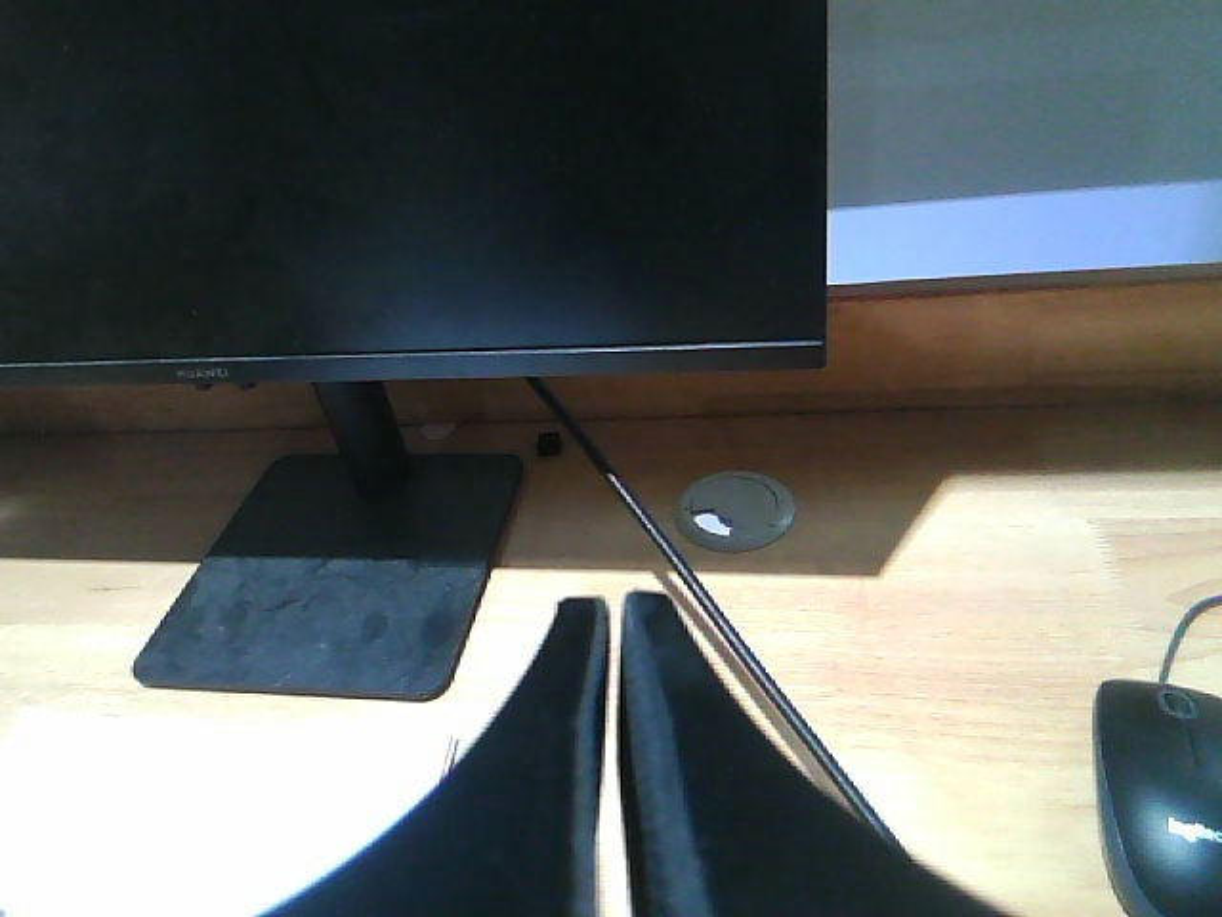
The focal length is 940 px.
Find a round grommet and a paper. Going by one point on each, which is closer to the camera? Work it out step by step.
Round grommet: at (737, 512), depth ≈ 54.0 cm
Paper: at (191, 822), depth ≈ 42.0 cm
Compare the depths: 42.0 < 54.0
Answer: paper
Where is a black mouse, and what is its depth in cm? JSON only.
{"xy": [1165, 793], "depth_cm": 34.3}
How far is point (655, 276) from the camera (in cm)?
35.9
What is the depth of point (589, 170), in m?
0.340
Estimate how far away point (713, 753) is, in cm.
8.1
